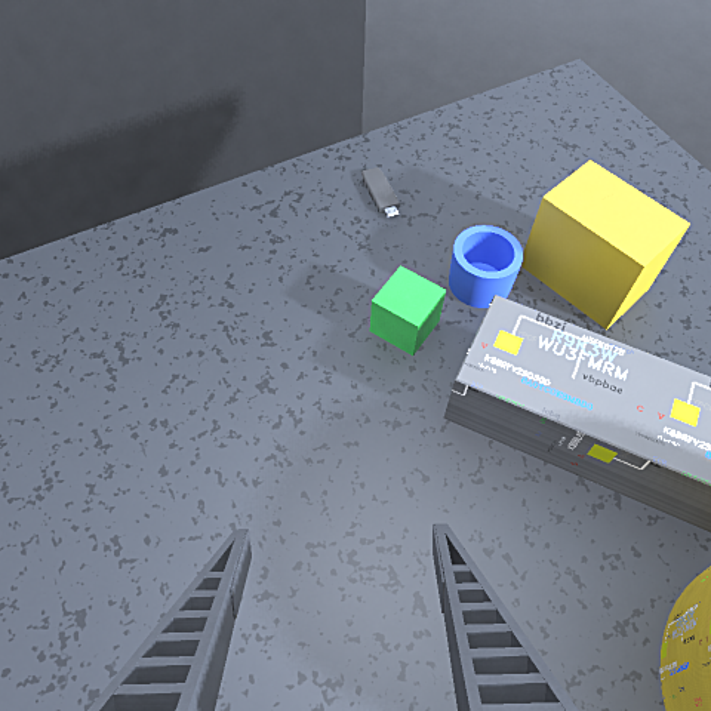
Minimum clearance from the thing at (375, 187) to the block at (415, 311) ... 0.062 m
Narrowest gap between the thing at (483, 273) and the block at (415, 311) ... 0.019 m
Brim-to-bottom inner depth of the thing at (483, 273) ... 0.027 m
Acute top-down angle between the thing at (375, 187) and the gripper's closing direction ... 71°
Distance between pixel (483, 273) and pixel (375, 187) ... 0.110 m
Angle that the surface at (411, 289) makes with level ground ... 0°
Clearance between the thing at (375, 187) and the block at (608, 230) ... 0.083 m
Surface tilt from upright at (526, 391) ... 90°
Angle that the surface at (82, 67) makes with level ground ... 90°
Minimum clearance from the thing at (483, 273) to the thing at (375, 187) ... 0.052 m
